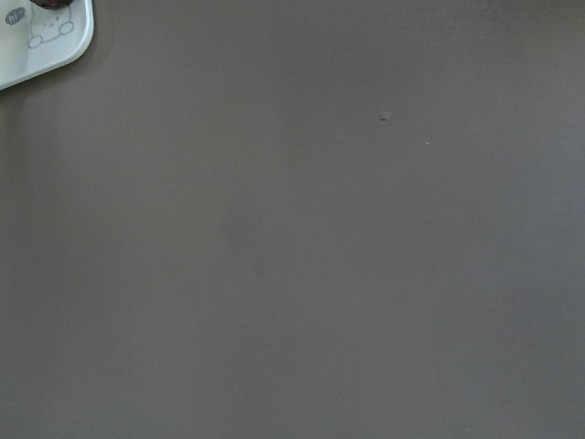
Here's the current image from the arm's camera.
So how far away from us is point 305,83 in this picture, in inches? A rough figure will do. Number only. 13
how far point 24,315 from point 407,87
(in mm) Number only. 404
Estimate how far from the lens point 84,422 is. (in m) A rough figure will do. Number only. 0.37
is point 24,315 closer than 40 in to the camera yes
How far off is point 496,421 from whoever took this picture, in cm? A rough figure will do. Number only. 27
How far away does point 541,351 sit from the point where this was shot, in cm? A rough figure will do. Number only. 27
